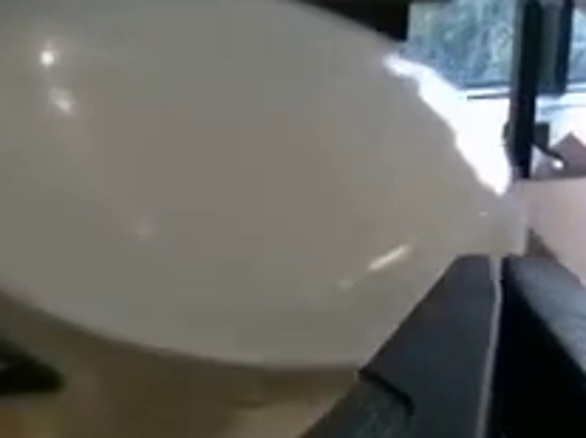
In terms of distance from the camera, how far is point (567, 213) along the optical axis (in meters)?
0.877

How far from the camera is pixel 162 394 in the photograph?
0.162 metres

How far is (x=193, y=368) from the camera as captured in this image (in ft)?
0.512

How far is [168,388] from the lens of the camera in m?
0.160

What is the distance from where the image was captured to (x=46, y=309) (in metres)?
0.156

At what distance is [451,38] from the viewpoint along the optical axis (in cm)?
327.5

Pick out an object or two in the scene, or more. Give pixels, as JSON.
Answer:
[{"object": "globe", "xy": [174, 190]}]

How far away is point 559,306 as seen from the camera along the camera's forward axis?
87 millimetres

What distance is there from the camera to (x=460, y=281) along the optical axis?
0.312 ft
